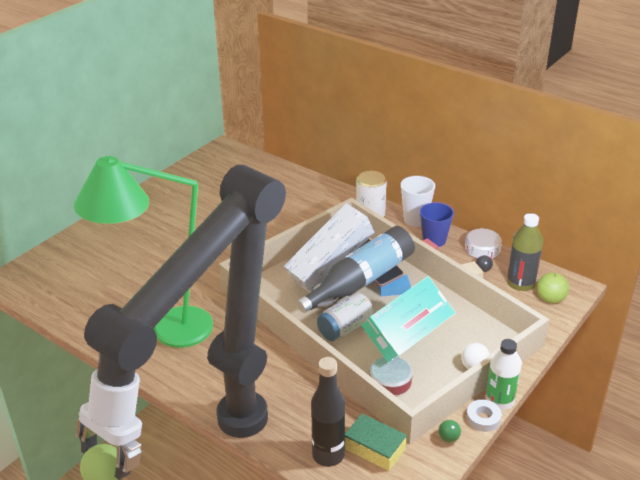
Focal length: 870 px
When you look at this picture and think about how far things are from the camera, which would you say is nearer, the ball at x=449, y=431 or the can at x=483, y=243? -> The ball, I think.
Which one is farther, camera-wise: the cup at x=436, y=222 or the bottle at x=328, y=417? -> The cup is the more distant one.
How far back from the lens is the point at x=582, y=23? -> Approximately 5.15 meters.
